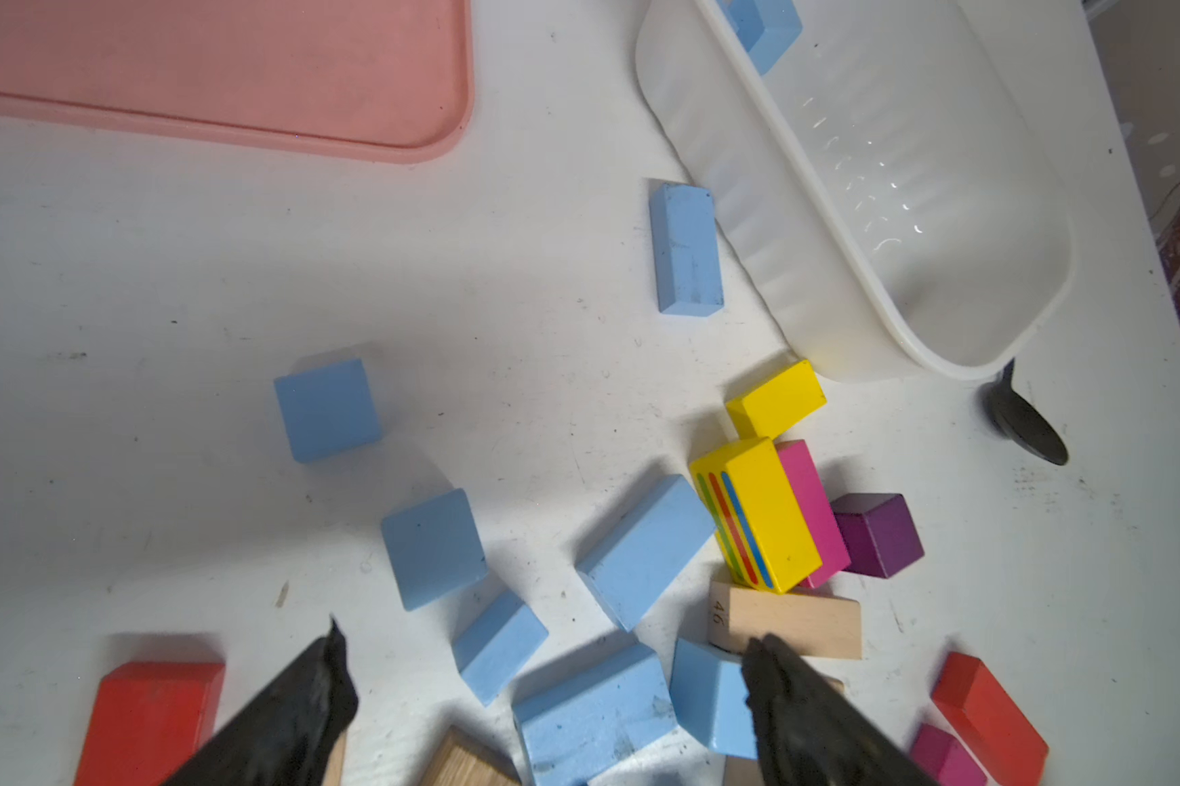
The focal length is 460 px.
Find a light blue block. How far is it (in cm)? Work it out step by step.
Position in the image: (665, 529)
Edge pixels: (599, 602), (699, 500)
Size in pixels = √((699 - 599)² + (602 - 500)²) = 143 px
True size ≈ 6.1 cm
Distance from the camera = focal length × true size / size in pixels = 460 × 6.1 / 143 = 19.6 cm
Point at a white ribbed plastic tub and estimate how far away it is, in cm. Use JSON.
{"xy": [868, 159], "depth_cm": 30.0}
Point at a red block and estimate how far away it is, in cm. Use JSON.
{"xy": [154, 704], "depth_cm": 13.6}
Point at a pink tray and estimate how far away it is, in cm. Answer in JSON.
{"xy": [335, 77], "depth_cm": 20.1}
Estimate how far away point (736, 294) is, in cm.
24.9
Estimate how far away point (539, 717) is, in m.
0.167
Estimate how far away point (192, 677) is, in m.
0.142
